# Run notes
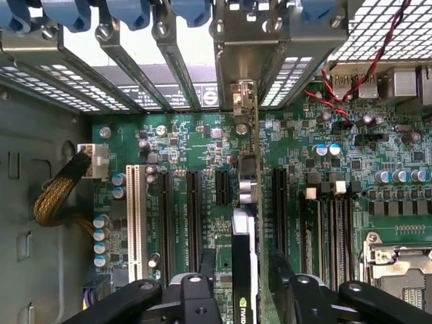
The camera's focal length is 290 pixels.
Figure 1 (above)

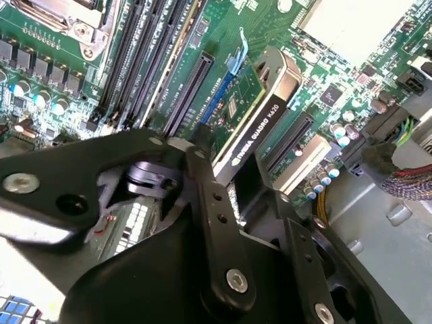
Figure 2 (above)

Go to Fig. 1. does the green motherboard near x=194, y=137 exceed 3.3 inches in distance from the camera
yes
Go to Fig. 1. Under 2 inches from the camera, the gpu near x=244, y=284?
no
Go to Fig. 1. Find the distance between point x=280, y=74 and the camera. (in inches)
5.3 inches
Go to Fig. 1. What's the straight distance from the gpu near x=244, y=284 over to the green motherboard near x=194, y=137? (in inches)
4.3 inches
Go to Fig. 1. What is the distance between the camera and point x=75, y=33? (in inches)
4.0 inches
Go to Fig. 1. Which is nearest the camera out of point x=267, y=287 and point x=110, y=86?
point x=110, y=86
